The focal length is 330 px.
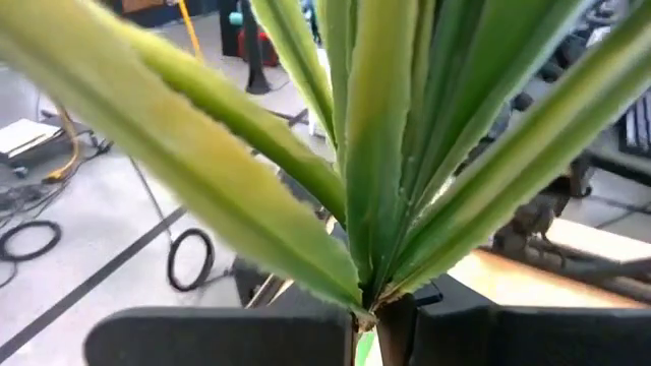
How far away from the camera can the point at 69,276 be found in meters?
1.608

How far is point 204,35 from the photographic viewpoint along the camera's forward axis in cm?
474.2

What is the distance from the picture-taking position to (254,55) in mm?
3287

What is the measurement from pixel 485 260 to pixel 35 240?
222.9 centimetres

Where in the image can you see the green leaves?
(388, 153)

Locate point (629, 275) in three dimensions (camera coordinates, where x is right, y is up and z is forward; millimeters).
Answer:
(527, -155, 570)

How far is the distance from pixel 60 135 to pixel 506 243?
9.608 ft

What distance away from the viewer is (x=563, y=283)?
60.4 cm

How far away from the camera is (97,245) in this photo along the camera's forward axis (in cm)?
176.8

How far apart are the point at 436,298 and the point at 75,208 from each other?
248.4 cm

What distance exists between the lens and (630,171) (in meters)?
0.812

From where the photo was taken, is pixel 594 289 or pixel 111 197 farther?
pixel 111 197

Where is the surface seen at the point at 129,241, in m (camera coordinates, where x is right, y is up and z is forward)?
(-1.093, -0.303, 1.801)

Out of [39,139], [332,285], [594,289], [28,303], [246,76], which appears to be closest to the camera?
[332,285]

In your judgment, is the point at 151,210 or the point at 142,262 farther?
the point at 151,210

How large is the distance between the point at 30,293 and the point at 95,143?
1358mm

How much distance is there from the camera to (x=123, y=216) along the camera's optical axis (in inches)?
76.96

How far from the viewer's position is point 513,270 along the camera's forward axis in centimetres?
62.5
